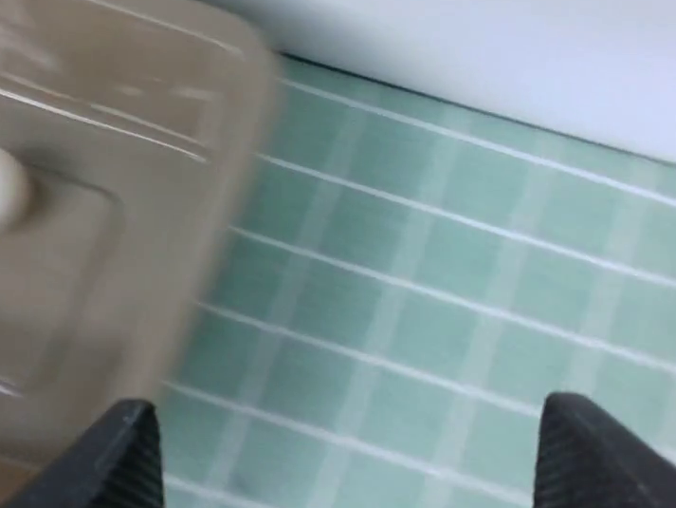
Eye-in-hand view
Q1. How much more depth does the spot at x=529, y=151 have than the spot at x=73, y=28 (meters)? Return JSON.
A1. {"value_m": 0.068}

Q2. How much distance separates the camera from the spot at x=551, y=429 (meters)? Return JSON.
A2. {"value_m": 0.111}

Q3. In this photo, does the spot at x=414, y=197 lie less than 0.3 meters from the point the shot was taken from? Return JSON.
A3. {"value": false}

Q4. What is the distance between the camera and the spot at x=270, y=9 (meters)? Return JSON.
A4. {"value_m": 0.375}

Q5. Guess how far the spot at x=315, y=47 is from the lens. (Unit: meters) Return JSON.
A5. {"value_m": 0.397}

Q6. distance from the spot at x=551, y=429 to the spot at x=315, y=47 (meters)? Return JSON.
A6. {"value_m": 0.312}

